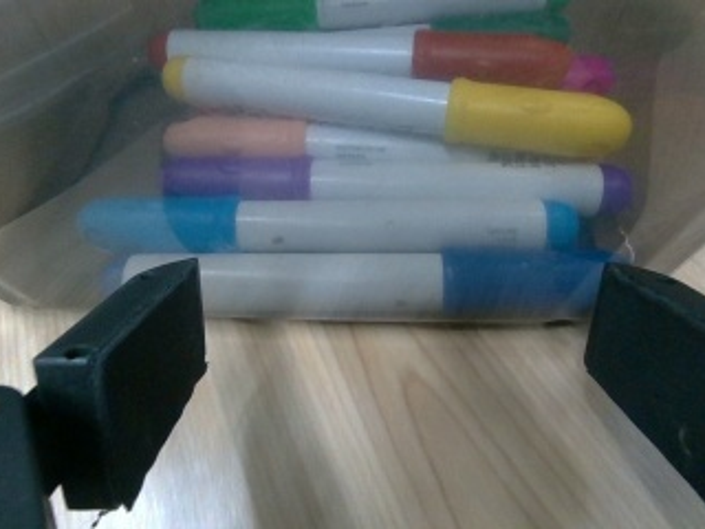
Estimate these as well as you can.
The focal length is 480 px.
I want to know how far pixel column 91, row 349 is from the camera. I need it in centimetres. 6.1
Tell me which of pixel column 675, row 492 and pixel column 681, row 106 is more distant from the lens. pixel column 675, row 492
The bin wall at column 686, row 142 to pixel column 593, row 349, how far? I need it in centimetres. 4.1
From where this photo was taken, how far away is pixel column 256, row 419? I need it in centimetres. 11.7
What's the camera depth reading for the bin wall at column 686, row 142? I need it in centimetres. 8.5
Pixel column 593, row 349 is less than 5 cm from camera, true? No.
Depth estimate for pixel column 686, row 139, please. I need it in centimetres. 8.5
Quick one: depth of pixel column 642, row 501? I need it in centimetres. 10.3
